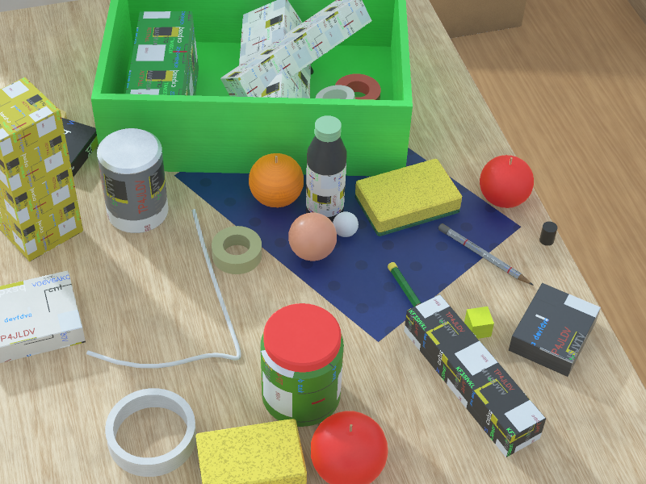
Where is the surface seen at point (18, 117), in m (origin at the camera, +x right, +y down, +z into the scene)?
(-0.324, -0.133, 1.261)

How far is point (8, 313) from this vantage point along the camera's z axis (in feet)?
4.27

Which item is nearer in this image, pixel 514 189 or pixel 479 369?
pixel 479 369

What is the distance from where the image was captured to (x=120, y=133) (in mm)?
1374

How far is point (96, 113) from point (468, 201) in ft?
1.53

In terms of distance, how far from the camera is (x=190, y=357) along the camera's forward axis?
1297 mm

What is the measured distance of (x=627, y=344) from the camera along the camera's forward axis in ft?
8.12

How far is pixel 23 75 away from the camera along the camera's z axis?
160.0cm

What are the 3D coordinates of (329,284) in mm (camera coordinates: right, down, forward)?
(7, 49, 1375)

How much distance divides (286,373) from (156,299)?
244mm

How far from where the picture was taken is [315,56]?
1.50 metres

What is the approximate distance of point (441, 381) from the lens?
129.0 cm

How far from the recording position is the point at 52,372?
4.217ft

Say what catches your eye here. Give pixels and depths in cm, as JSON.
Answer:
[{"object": "box", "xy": [474, 376], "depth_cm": 124.7}]

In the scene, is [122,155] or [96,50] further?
[96,50]

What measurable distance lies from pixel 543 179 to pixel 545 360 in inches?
60.56

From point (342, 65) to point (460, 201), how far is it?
0.994ft

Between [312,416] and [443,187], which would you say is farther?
[443,187]
